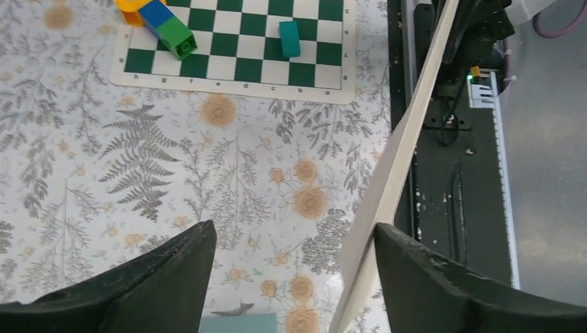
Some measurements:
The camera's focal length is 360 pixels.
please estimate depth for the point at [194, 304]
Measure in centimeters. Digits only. 12.0
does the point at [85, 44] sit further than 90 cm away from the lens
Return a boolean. False
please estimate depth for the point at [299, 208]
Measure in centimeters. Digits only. 46.0
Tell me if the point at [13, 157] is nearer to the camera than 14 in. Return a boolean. False
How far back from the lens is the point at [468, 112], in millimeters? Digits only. 511
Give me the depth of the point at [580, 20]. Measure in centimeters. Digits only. 57.7
